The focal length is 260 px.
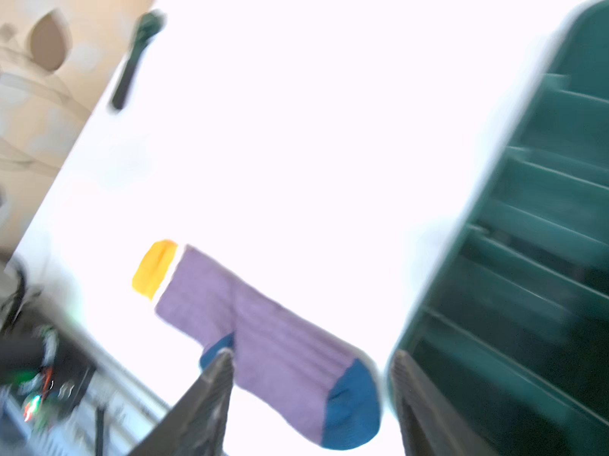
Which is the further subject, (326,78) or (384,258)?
(326,78)

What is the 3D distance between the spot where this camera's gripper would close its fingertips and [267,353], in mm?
195

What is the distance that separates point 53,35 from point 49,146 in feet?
0.701

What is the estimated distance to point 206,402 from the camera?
0.073 m

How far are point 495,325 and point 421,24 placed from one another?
0.335 m

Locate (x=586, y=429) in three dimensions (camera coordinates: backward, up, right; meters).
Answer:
(-0.169, -0.126, 0.188)

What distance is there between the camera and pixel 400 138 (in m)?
0.283

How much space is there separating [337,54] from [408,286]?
30.4 cm

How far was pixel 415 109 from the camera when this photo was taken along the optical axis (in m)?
0.287

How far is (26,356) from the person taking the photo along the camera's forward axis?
34.9cm

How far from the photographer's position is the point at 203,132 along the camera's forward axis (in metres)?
0.401

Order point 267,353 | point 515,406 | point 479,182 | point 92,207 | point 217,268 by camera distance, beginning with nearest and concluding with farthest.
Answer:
point 515,406 < point 479,182 < point 267,353 < point 217,268 < point 92,207

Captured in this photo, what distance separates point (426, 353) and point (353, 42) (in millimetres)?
365

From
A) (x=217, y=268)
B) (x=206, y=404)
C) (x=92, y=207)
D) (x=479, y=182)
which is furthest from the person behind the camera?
(x=92, y=207)

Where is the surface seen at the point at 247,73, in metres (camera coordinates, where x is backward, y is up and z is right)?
(-0.404, 0.232, -0.090)

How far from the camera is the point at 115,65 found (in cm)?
64.2

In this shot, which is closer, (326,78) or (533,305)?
(533,305)

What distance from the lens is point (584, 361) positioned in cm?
18.2

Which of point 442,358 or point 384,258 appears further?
point 384,258

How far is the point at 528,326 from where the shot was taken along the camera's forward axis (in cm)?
19.9

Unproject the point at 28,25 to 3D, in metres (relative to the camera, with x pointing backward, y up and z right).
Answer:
(-0.508, 0.372, -0.540)

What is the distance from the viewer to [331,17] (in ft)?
1.226

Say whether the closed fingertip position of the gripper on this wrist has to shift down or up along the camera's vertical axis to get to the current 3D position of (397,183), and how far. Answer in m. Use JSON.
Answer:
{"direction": "up", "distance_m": 0.093}

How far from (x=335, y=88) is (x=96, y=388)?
1.553ft

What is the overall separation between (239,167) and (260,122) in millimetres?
69

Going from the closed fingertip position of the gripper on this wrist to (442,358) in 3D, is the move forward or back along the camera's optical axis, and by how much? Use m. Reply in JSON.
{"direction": "forward", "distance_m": 0.119}

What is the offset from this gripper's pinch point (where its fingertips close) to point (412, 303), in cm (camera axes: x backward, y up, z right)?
(-13.9, -1.6, 9.8)
